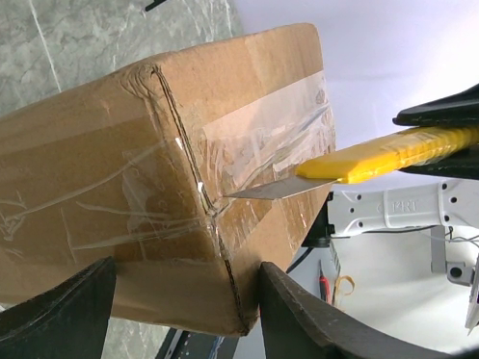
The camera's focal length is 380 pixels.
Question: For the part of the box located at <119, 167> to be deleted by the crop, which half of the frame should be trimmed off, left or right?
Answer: Left.

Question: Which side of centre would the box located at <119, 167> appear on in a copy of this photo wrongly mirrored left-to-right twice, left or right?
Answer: Left.

